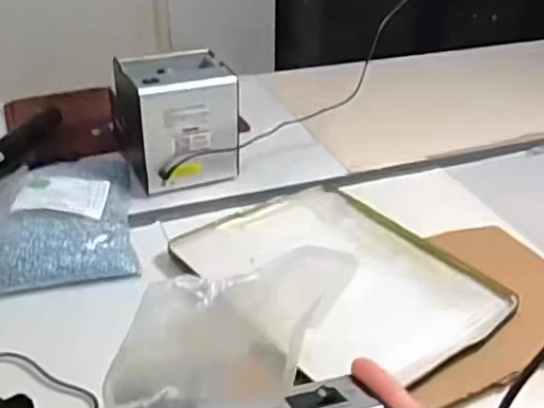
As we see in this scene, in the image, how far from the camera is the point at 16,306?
0.599 metres

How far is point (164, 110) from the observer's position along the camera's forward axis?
0.731 m

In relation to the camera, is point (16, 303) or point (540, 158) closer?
point (16, 303)

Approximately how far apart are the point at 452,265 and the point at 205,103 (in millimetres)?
341

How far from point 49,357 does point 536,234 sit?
0.583m

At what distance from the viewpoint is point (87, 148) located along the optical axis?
865 millimetres

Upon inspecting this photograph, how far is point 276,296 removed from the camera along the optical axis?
409mm

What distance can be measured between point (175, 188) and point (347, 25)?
1.448m

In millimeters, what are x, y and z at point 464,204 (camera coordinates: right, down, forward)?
(247, 1, 791)

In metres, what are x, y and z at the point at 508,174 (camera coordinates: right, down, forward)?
(0.326, -0.041, 0.847)

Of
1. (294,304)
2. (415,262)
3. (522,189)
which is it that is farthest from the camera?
(522,189)

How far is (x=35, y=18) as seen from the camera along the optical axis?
83.1cm

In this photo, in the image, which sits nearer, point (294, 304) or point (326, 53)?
point (294, 304)

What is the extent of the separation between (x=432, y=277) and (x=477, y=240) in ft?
0.472

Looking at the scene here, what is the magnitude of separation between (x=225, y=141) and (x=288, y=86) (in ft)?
1.147

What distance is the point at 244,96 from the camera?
107.5 centimetres

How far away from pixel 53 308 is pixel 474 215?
0.508 meters

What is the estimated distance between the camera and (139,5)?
2.177 m

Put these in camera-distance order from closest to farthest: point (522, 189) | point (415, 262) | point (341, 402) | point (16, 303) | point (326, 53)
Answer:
point (341, 402) → point (16, 303) → point (415, 262) → point (522, 189) → point (326, 53)

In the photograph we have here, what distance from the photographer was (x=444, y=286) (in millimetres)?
621

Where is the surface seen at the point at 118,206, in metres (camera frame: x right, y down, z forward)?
(-0.182, 0.003, 0.739)

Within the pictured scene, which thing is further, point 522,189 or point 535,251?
point 522,189

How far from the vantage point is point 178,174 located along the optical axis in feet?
2.546
